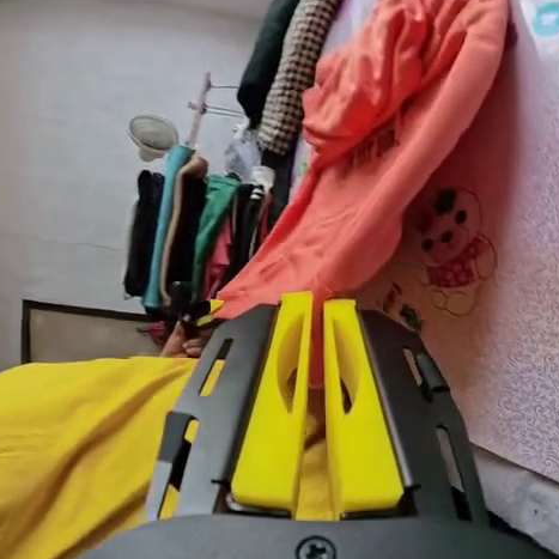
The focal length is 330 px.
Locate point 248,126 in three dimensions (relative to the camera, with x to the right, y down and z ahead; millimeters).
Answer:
(-170, -789, 1633)

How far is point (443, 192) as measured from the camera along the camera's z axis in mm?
341

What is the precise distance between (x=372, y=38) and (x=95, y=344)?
2.528 m

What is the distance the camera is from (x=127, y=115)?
2.265 m

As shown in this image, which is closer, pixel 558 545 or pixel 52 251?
pixel 558 545

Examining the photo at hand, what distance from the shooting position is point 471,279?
0.289 m

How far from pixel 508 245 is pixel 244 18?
3145 millimetres

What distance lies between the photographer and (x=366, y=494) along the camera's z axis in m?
0.056

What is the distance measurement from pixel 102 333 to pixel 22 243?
934mm

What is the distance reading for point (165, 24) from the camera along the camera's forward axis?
7.454ft

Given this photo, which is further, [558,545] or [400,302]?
[400,302]

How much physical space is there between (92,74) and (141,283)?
2.317 m

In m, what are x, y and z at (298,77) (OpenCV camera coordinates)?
(0.047, -0.601, 0.896)

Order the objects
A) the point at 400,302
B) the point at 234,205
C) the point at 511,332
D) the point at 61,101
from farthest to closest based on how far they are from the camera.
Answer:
the point at 61,101
the point at 234,205
the point at 400,302
the point at 511,332

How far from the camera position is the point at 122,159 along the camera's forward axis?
89.97 inches

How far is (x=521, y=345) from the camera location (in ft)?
0.726

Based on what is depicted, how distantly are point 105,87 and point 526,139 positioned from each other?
2902 millimetres

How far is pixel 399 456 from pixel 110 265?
2559 millimetres

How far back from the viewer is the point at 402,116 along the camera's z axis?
0.424 meters

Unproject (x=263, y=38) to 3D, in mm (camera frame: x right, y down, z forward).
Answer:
(-88, -1061, 1269)

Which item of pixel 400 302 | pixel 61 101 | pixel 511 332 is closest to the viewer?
pixel 511 332

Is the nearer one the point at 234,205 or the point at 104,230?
the point at 234,205

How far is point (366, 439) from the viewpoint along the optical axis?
0.221 ft
